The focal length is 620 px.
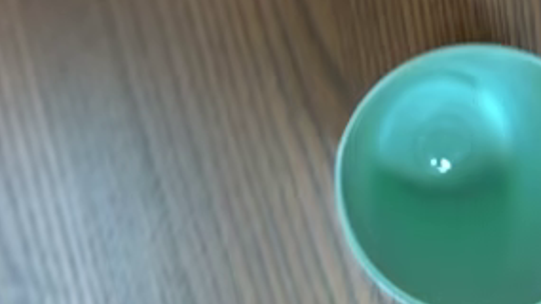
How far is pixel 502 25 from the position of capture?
9.06 inches

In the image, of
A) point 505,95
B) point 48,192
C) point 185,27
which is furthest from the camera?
point 48,192

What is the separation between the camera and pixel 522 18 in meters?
0.23

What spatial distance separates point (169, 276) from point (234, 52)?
0.10 metres

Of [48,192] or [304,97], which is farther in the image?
[48,192]

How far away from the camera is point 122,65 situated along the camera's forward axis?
25.9cm

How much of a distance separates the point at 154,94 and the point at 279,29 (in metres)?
0.06

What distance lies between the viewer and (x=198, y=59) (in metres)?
0.25

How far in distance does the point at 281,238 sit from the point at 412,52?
9.3 cm

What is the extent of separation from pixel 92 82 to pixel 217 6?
6.0 cm

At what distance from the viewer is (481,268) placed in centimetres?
19.5

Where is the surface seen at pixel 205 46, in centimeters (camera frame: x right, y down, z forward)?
(-2.5, -4.1, 25.1)

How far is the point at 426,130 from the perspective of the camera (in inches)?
9.48

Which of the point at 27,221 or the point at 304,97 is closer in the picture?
the point at 304,97

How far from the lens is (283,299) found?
0.26m

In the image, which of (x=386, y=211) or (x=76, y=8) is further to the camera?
(x=76, y=8)

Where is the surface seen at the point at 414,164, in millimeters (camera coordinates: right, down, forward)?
(58, 5, 244)

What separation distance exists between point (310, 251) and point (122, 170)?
0.09m

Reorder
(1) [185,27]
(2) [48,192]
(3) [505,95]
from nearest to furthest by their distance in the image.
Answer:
(3) [505,95] < (1) [185,27] < (2) [48,192]

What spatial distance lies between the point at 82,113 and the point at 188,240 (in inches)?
2.66

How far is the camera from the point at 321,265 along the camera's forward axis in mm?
258

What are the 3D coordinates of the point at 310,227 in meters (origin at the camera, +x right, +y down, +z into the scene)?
(0.017, 0.031, 0.256)

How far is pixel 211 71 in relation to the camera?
0.25 m
